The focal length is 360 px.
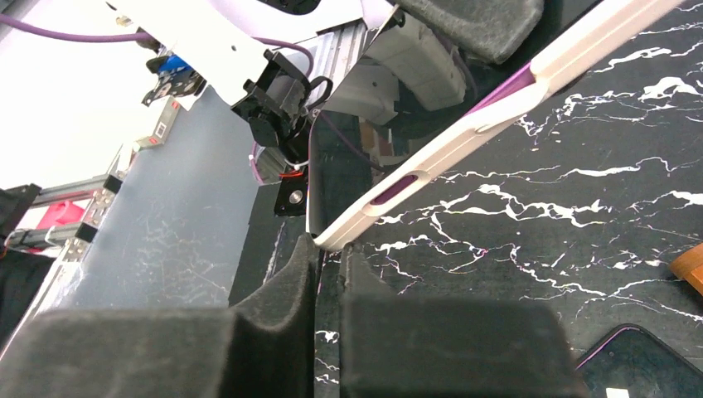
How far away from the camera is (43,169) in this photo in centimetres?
87.6

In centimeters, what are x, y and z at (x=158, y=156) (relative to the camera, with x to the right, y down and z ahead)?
(-38.6, -9.3, 71.3)

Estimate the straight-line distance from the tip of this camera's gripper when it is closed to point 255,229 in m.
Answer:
0.361

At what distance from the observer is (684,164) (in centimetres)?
30.8

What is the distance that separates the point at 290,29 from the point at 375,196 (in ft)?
2.182

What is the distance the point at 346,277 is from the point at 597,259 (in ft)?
0.950

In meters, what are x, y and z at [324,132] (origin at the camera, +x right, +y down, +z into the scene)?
(-0.012, -0.030, 0.155)

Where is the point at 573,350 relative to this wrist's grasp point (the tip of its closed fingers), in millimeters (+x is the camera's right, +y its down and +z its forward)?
(179, 96, 125)

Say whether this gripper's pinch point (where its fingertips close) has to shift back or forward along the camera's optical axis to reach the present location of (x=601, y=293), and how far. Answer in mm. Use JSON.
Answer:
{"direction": "forward", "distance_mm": 137}

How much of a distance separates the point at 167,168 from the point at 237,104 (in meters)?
0.354

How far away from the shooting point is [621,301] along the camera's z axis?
0.911 ft

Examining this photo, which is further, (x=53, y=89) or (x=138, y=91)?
(x=53, y=89)

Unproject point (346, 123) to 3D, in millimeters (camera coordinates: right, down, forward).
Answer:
(-2, -31, 141)

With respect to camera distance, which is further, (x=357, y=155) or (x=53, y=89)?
(x=53, y=89)

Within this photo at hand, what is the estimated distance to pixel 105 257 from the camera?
617mm

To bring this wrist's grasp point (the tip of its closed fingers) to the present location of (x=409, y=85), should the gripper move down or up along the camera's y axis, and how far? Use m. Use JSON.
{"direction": "up", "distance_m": 0.055}

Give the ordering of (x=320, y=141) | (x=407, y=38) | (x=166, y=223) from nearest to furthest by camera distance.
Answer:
(x=407, y=38) < (x=320, y=141) < (x=166, y=223)

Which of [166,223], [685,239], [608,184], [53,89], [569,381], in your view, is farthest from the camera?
[53,89]

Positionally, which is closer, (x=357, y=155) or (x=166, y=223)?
(x=357, y=155)

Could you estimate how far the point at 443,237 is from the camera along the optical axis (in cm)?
36.8

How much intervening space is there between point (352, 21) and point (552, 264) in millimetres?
550

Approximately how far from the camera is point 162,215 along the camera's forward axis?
0.605 meters

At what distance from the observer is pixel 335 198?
13.0cm

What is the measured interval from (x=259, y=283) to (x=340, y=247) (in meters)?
0.331

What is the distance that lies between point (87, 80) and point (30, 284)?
2.174 feet

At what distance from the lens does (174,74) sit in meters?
0.840

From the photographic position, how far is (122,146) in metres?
0.766
